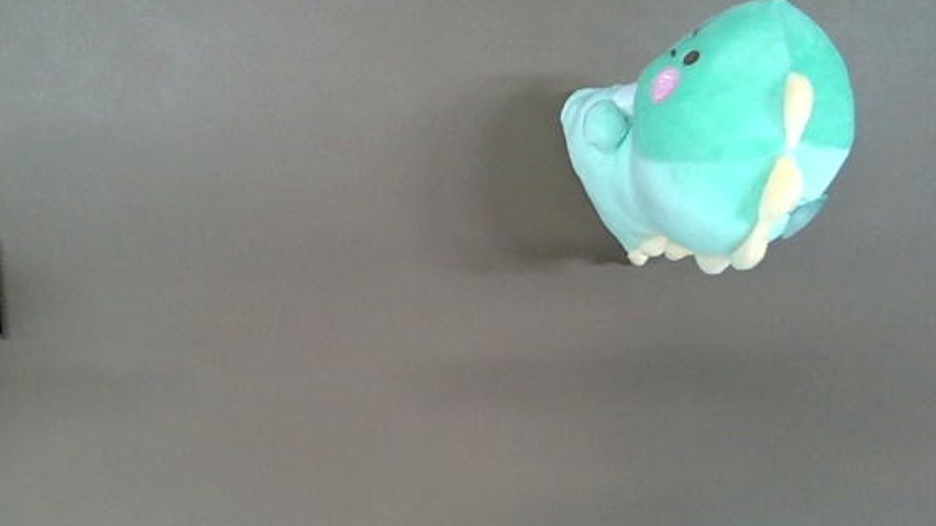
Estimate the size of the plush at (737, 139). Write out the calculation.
Real size ≈ 16.3 cm
Edges: (599, 215), (848, 79)
Size in pixels = √((848 − 599)² + (215 − 79)²) = 284 px
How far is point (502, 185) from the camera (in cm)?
48.0
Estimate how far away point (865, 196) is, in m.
0.491
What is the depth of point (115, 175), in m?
0.471
